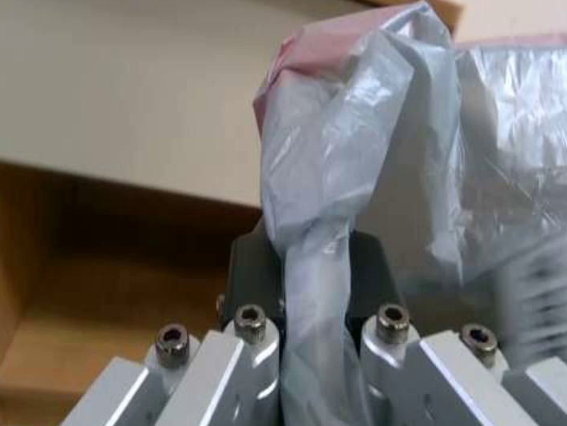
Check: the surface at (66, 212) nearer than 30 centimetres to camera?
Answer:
no
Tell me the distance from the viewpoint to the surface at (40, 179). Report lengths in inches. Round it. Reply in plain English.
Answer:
Seen from the camera, the surface at (40, 179) lies at a depth of 19 inches.
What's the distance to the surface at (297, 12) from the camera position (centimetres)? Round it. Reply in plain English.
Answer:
The surface at (297, 12) is at a depth of 29 centimetres.
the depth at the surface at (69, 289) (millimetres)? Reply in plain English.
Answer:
The distance from the camera to the surface at (69, 289) is 508 millimetres.
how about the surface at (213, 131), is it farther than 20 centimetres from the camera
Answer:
yes
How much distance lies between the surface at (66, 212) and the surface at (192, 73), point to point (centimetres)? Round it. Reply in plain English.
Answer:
The distance of the surface at (66, 212) from the surface at (192, 73) is about 41 centimetres.
